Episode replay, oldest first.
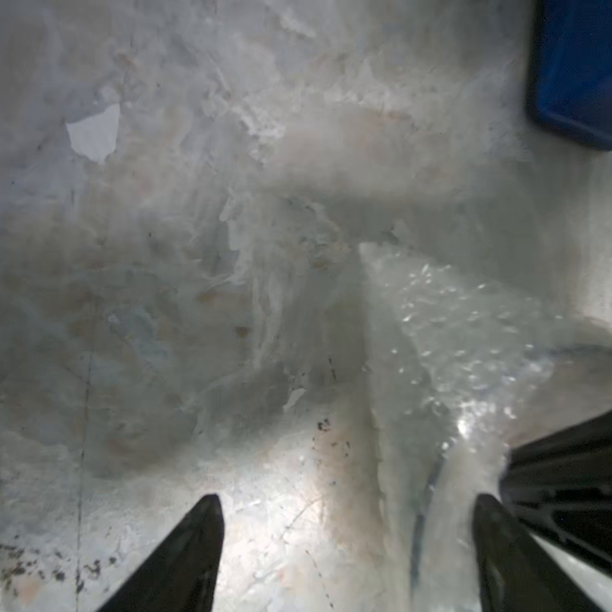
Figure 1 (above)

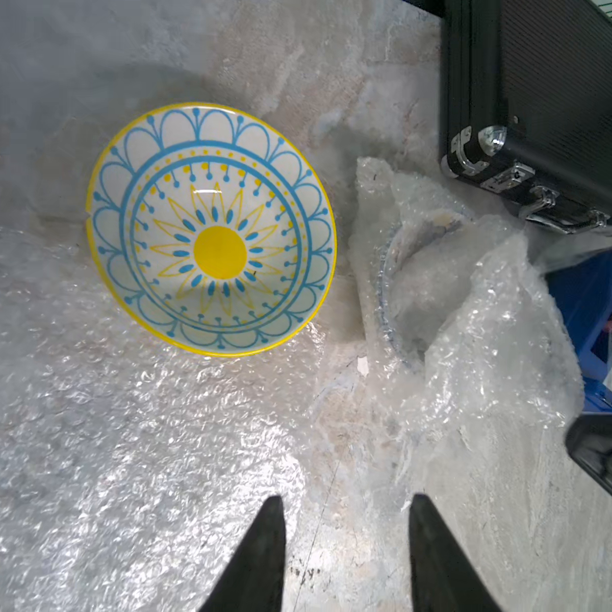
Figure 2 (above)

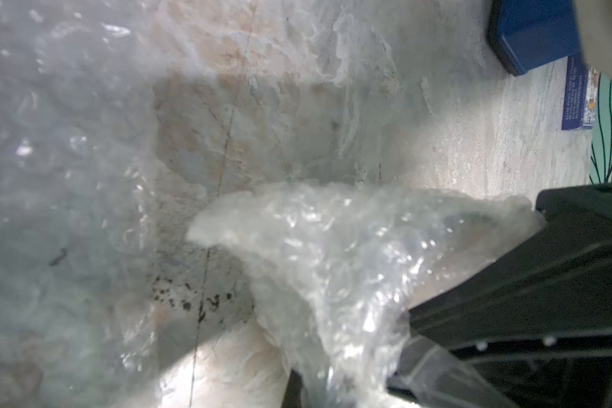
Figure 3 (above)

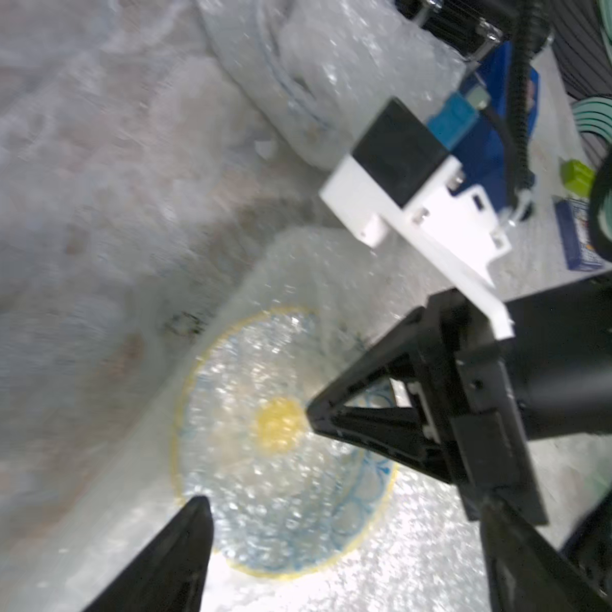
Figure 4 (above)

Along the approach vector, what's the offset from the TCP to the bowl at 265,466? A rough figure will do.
approx. 59 mm
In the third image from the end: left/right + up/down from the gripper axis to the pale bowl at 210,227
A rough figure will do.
left: 86 mm; up: 34 mm
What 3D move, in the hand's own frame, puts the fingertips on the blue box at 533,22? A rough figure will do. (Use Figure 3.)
right: 152 mm; up: 114 mm; forward: 166 mm
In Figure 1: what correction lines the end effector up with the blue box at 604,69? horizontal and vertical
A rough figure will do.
right: 108 mm; up: 108 mm
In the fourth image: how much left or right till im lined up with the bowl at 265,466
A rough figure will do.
left: 41 mm
